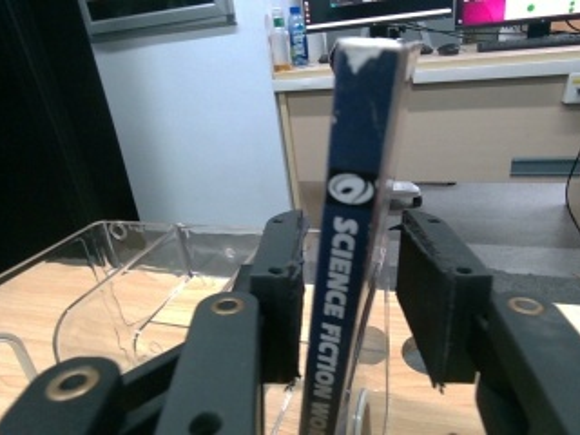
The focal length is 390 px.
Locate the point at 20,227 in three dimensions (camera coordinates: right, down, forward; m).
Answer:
(-0.972, 0.036, 1.486)

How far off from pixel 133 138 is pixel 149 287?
156.0 cm

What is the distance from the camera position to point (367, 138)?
5.9 cm

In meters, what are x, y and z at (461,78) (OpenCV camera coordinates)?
(0.539, -0.436, 1.200)

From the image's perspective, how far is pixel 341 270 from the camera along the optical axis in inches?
2.72

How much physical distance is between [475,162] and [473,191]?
746 mm

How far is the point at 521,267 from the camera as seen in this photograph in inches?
54.87

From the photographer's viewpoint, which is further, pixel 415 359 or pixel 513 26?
pixel 513 26

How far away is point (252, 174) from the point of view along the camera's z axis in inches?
64.98

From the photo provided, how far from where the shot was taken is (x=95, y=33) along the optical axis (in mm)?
1570

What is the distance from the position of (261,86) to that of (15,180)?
0.934m

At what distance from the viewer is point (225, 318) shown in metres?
0.070

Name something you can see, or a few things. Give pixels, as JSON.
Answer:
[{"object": "clear acrylic divided rack", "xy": [129, 272]}]

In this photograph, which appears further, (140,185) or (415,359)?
(140,185)

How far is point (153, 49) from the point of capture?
153.6cm

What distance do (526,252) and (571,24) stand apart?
873 mm

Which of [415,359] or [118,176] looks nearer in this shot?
[415,359]

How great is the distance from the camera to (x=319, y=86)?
4.474 feet
